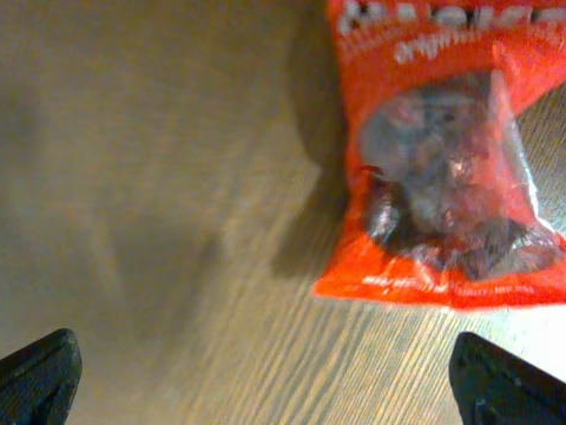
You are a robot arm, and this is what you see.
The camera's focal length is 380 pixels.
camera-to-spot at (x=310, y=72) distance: 19.8 centimeters
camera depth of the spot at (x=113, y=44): 20.4 centimeters
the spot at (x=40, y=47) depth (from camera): 20.7 centimeters
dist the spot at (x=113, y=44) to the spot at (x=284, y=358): 19.2 centimeters
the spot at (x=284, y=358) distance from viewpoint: 19.5 centimeters
